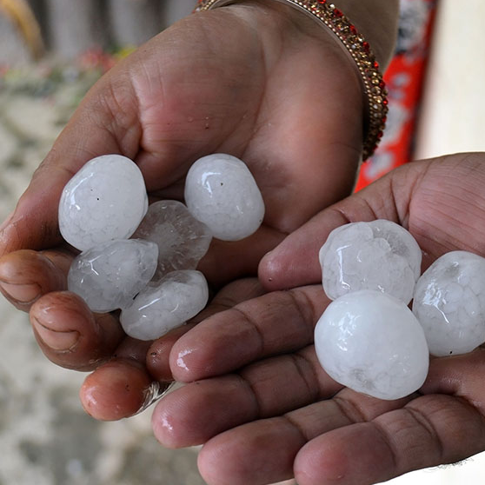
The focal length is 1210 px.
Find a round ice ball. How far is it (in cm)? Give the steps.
Location: (372, 345)
Edges: (324, 310), (422, 382)
Apparent size = sqrt((422 - 324)**2 + (382 - 310)**2) = 122 px
Real size ~ 3.7 cm
Distance = focal length * real size / apparent size = 1210 * 3.7 / 122 = 36.7 cm
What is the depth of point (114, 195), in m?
0.40
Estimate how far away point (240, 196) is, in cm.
42.8
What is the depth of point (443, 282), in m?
0.40
